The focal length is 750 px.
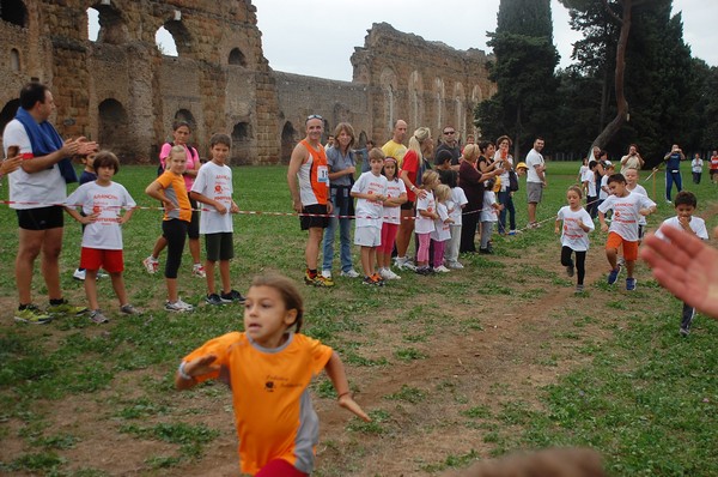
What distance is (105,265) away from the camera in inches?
278

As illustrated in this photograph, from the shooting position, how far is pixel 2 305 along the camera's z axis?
7379mm

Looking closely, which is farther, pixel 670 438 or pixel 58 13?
pixel 58 13

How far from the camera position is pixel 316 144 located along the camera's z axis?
905cm

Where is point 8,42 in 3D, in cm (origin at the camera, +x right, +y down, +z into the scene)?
(-1049, -586, 2256)

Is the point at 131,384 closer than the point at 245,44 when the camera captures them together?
Yes

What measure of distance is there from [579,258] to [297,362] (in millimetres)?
6843

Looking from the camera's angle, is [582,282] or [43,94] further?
[582,282]

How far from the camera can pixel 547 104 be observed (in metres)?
41.7

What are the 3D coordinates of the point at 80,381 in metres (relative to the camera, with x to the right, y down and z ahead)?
(-1.98, 1.02, 5.35)

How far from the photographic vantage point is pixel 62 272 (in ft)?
30.0

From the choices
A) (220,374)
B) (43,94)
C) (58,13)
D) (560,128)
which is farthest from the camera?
(560,128)

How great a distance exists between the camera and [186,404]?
5.09 m

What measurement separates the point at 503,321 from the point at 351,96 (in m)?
35.6

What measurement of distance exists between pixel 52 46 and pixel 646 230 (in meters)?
19.6

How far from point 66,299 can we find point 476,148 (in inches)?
266

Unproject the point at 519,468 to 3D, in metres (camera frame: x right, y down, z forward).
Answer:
(0.26, 0.37, 1.21)

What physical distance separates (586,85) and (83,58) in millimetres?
27997

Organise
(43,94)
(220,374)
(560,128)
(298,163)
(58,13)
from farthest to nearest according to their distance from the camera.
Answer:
(560,128) > (58,13) > (298,163) > (43,94) > (220,374)

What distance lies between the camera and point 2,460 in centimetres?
411

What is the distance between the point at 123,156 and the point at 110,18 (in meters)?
5.18

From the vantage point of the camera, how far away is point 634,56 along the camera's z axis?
1602 inches

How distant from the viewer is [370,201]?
9500 mm
